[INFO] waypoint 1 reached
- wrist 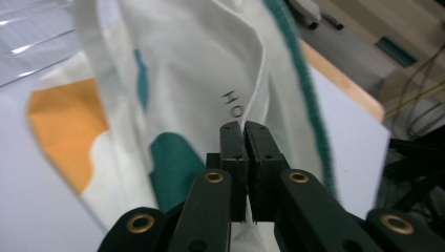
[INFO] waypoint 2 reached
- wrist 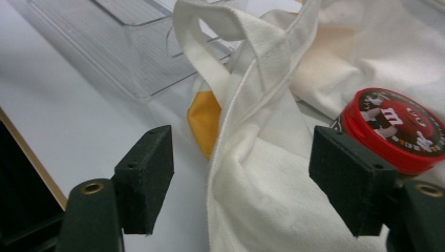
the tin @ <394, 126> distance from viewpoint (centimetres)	14.2
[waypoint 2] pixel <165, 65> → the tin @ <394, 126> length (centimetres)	19.1
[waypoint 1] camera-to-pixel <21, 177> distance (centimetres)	19.6
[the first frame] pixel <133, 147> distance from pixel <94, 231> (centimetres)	7.8
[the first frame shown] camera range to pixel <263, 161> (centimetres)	7.5
